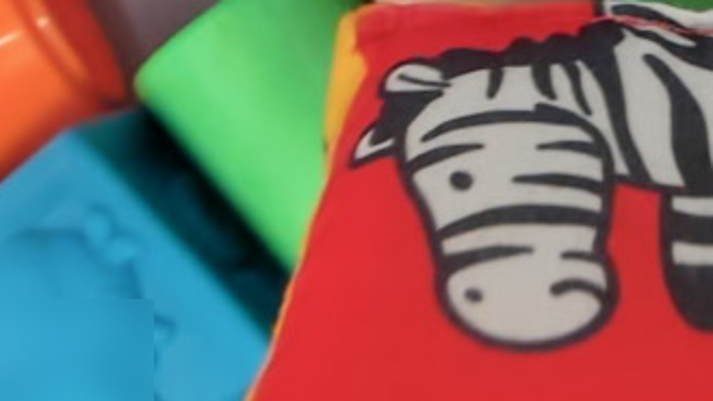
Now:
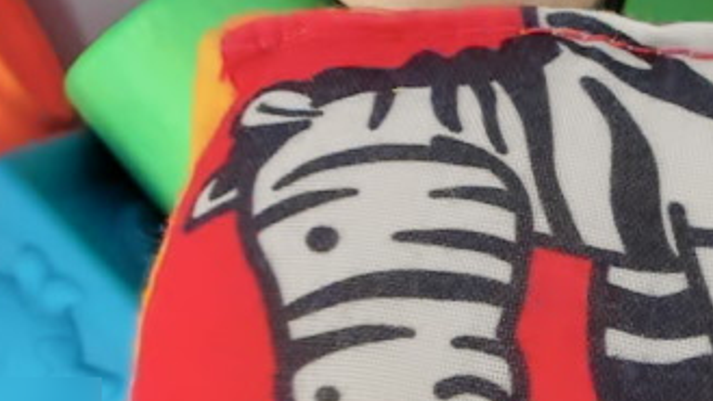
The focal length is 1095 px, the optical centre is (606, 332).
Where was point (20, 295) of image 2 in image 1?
[88, 249]
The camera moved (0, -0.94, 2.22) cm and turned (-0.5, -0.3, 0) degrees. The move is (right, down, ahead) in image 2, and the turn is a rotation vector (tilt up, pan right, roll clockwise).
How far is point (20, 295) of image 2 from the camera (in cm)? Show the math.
Same point in image 1: (88, 249)
Lens distortion: small
Corrected for the turn = (88, 249) rotated by (0.5, 0.3, 0) degrees = (95, 240)
Shift in x = 95 - 20 = 75 px
Pixels from centre = 95 - 606 = -511 px
Depth = (focal length · move right - pixels from centre · move ahead) / shift = (1095 · 0 - (-511) · 2.22) / 75 = (0 - (-1134.42)) / 75 = 1134.42 / 75 = 15.1 cm
